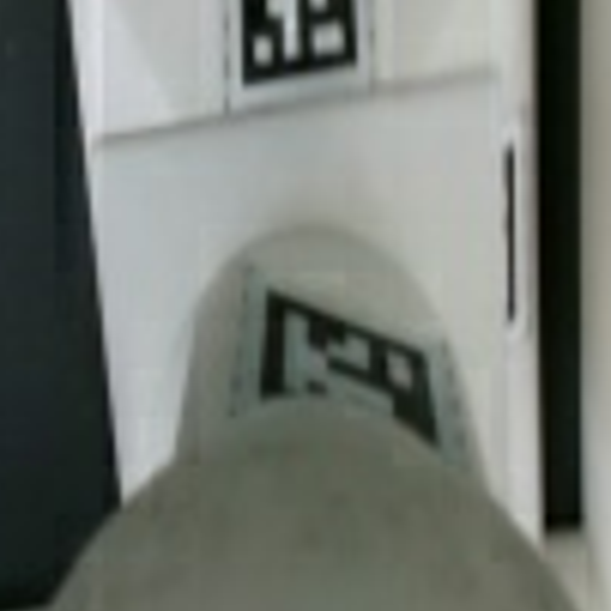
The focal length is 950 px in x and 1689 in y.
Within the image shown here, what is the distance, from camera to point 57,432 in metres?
0.206

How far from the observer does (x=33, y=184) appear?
0.644ft

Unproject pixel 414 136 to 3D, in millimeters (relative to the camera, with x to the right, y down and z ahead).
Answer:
(15, -13, 130)

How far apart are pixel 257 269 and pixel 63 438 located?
91 mm

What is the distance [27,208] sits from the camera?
0.197m

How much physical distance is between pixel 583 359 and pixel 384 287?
0.073m

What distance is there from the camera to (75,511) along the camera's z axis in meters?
0.209

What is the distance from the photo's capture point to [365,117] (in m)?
0.130

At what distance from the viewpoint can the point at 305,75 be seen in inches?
6.79

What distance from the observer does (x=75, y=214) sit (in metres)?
0.197

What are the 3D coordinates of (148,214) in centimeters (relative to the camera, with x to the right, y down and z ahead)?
(-2.2, -0.7, 13.4)

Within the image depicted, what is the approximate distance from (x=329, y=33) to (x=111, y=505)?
7.9cm

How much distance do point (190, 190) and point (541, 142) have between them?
0.088 metres

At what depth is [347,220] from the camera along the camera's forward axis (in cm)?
13.2

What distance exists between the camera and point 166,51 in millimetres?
179

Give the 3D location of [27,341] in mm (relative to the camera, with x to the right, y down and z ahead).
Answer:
(-60, 4, 202)

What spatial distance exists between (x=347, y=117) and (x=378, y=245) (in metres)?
0.011
